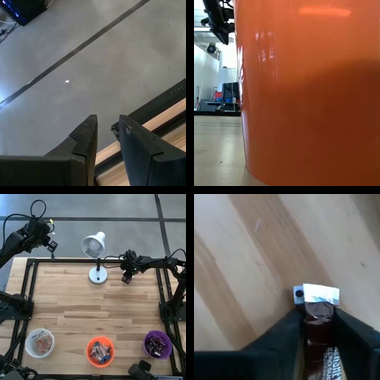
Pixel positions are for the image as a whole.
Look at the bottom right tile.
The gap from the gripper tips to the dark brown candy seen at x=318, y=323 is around 2.6 centimeters.
